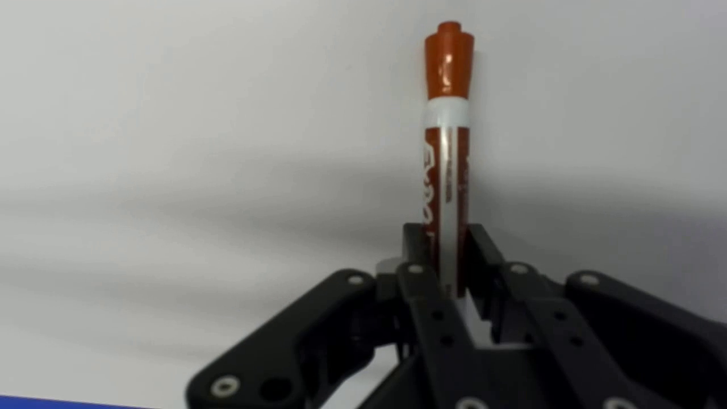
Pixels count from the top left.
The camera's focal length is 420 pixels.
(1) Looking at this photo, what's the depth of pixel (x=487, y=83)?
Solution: About 16.9 centimetres
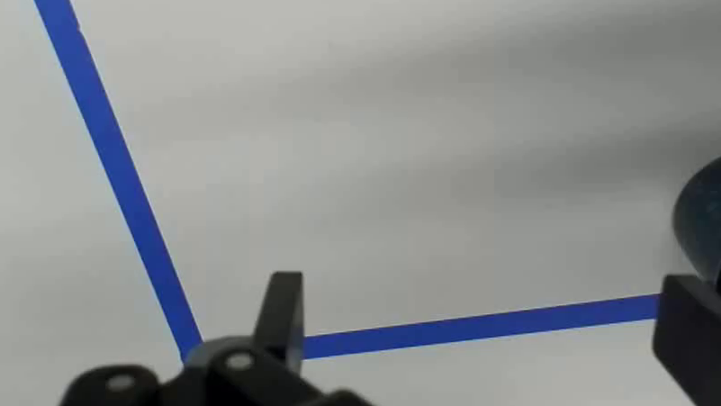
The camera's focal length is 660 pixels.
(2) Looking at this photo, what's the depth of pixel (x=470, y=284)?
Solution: About 51.1 centimetres
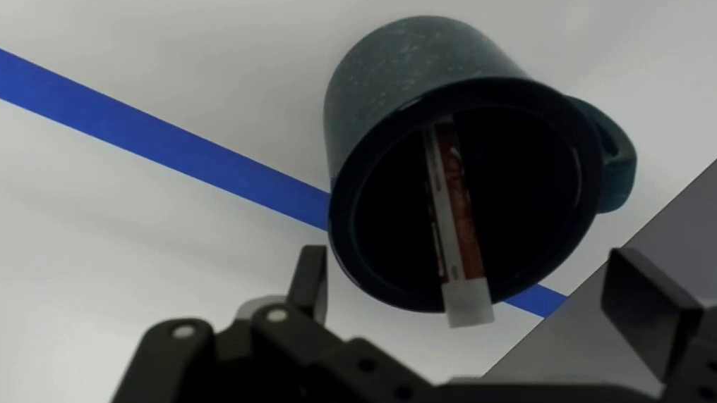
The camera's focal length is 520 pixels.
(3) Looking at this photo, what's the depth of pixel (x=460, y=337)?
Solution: About 36.4 centimetres
